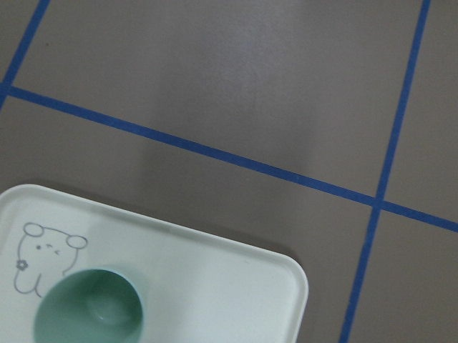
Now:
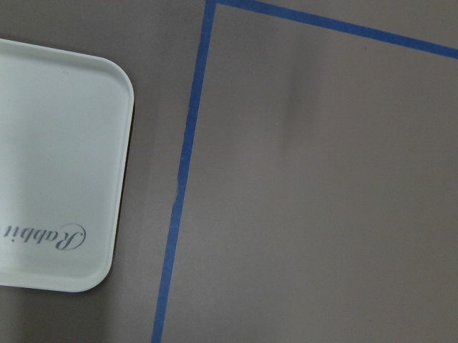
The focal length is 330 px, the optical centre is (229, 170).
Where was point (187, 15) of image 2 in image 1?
[354, 218]
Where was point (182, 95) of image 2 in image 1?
[344, 290]
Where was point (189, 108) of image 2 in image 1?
[349, 303]
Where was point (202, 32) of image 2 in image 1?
[366, 234]
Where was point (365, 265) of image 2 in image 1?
out of view
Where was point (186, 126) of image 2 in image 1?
[345, 321]
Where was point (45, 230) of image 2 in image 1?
out of view
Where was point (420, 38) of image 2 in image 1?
out of view
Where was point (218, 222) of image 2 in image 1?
out of view
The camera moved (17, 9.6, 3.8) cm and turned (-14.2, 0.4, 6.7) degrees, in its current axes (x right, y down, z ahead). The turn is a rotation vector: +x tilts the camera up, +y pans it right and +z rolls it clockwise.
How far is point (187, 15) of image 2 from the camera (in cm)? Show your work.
In image 1: (354, 218)
Lens distortion: small
Without the rotation = (354, 218) rotated by (14.2, -0.4, -6.7) degrees = (351, 121)
Parallax in x = 351 − 187 = 164 px
Pixels from centre = 351 − 229 = 122 px
Depth = (focal length × move right − pixels from centre × move ahead) ÷ parallax = (330 × 17 − 122 × 3.8) ÷ 164 = (5610 − 463.6) ÷ 164 = 5146.4 ÷ 164 = 31.4 cm
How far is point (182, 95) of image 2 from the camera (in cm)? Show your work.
In image 1: (344, 290)
Lens distortion: small
Without the rotation = (344, 290) rotated by (14.2, -0.4, -6.7) degrees = (344, 190)
Parallax in x = 344 − 182 = 162 px
Pixels from centre = 344 − 229 = 115 px
Depth = (focal length × move right − pixels from centre × move ahead) ÷ parallax = (330 × 17 − 115 × 3.8) ÷ 162 = (5610 − 437) ÷ 162 = 5173 ÷ 162 = 31.9 cm
